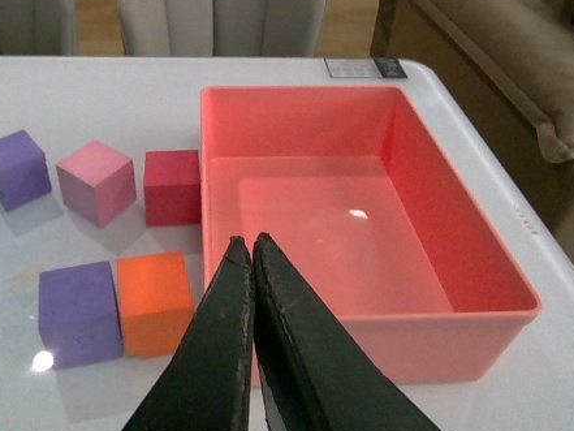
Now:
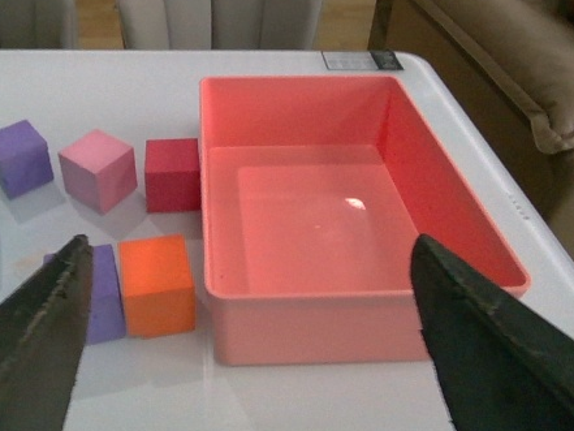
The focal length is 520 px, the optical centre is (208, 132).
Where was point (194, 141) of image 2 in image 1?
[195, 153]
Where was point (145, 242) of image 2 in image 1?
[143, 260]
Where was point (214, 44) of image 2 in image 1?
[215, 51]
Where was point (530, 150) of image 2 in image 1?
[536, 159]
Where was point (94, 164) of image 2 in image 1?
[92, 177]
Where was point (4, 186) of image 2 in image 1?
[1, 198]
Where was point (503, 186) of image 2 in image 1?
[509, 199]
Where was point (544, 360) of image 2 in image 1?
on the gripper
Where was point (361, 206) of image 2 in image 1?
[365, 219]
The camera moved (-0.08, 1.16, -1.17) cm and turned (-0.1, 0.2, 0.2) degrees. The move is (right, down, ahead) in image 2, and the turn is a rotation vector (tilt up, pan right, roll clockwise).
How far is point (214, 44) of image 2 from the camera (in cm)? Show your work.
Same point in image 1: (215, 51)
Lens distortion: small
With the camera's turn undone = (215, 51) rotated by (0.1, -0.2, -0.2) degrees = (213, 50)
Shift in y = 50 − 44 = 6 px, too small to triangulate
Depth ≈ 125.0 cm
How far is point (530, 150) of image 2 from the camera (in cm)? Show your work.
Same point in image 1: (536, 159)
Lens distortion: small
With the camera's turn undone = (536, 159) rotated by (0.1, -0.2, -0.2) degrees = (534, 157)
Shift in y = 157 − 150 = 7 px, too small to triangulate
Depth ≈ 102.0 cm
